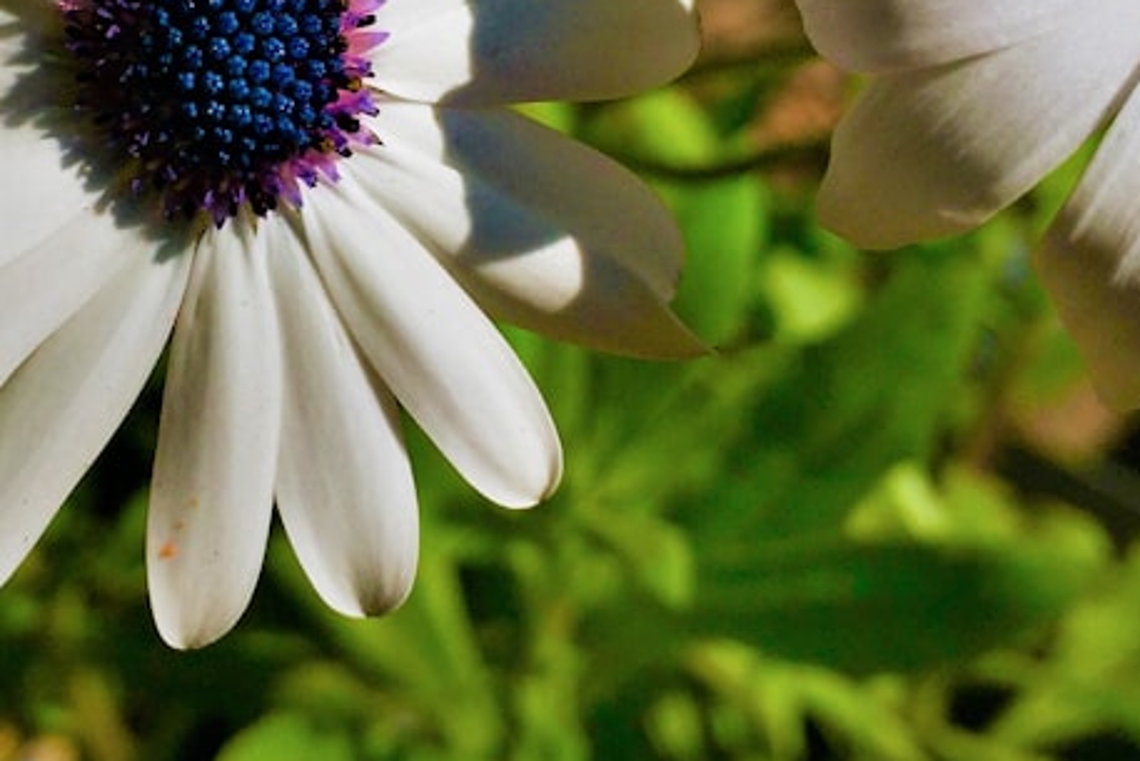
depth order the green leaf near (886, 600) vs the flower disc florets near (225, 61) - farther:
green leaf
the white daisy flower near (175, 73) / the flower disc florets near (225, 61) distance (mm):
3
